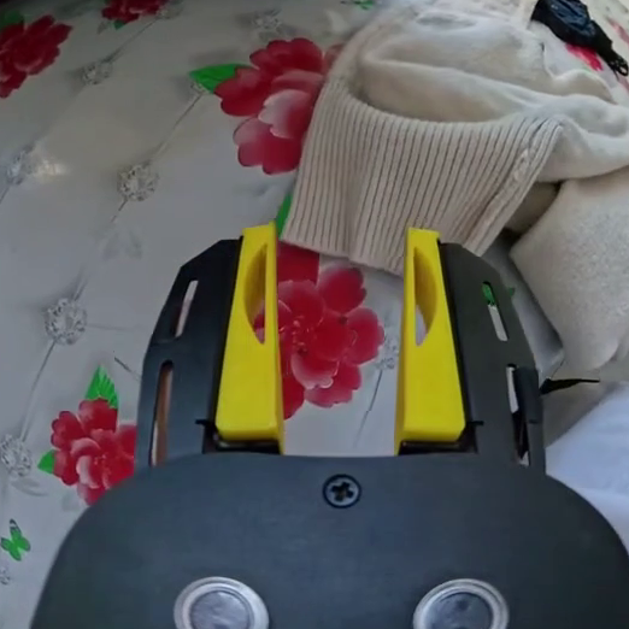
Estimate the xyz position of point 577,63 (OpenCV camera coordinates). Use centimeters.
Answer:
(65.7, -58.1, 50.8)

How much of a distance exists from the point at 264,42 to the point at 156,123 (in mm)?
171

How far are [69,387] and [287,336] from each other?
185 millimetres

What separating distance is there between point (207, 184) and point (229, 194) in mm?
22

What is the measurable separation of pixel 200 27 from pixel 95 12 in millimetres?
164

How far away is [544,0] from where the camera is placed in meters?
0.493

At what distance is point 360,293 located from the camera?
0.957ft

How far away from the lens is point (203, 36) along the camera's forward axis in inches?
11.72

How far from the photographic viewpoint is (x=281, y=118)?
30.2 cm

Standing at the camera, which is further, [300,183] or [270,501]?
[300,183]

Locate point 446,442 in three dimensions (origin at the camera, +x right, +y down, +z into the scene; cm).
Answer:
(2.8, 2.9, 7.0)

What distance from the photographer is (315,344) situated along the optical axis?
0.913 feet

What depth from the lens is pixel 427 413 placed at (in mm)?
71

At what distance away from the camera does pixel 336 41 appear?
333mm

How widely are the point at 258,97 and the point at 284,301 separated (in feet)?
0.708

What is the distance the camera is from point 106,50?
272 millimetres

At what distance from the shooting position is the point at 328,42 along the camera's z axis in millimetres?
330

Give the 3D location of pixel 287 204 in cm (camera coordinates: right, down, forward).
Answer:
(-2.5, -9.7, 29.1)

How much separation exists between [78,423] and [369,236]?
11.15 inches

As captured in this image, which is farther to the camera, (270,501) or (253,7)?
(253,7)

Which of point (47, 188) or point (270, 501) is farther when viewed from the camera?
point (47, 188)
